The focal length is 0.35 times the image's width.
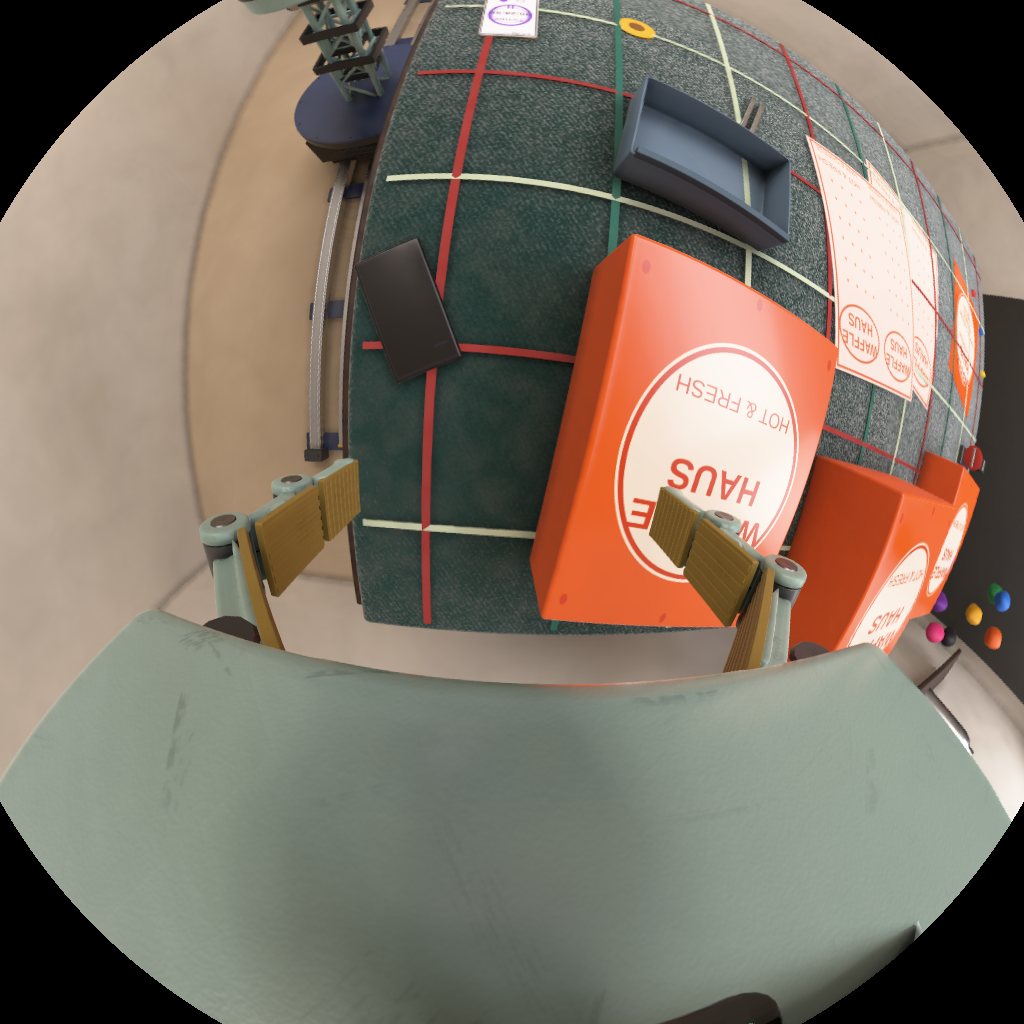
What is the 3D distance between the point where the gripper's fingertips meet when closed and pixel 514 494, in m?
0.214

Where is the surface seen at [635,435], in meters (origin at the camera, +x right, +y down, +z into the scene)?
(0.100, -0.062, 0.272)

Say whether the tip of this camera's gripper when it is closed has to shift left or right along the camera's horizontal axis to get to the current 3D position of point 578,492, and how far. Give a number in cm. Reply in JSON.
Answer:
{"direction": "right", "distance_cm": 5.6}

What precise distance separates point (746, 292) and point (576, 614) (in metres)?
0.348

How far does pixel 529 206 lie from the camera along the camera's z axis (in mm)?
286

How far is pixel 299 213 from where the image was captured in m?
0.755

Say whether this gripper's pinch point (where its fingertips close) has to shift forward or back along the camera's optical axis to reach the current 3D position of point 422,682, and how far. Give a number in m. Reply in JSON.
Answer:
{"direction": "back", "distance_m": 0.169}

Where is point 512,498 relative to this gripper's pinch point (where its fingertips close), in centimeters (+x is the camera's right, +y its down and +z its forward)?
(0.2, -0.8, 21.5)

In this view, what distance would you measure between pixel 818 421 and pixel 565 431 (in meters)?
0.286

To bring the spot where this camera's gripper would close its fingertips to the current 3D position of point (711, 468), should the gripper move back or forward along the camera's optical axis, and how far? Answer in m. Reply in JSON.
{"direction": "forward", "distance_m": 0.086}

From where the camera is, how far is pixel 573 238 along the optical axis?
303 mm

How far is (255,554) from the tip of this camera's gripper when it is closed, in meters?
0.134

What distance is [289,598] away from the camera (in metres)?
1.125

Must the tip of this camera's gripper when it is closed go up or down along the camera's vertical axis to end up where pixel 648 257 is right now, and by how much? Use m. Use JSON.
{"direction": "up", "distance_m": 0.193}

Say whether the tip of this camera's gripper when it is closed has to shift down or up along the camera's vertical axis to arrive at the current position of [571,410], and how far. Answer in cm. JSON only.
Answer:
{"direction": "up", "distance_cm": 9.3}

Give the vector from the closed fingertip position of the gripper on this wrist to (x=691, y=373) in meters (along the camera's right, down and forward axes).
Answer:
(0.150, -0.107, 0.053)

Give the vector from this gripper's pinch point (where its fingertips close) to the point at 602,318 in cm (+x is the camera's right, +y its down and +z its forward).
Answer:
(8.0, -16.0, 7.1)

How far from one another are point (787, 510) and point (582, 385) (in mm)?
265

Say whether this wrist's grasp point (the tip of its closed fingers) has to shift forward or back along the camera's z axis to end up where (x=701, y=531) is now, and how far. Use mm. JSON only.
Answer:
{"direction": "back", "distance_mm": 48}

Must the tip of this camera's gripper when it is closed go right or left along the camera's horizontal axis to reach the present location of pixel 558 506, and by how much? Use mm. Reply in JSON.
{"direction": "right", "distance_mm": 46}
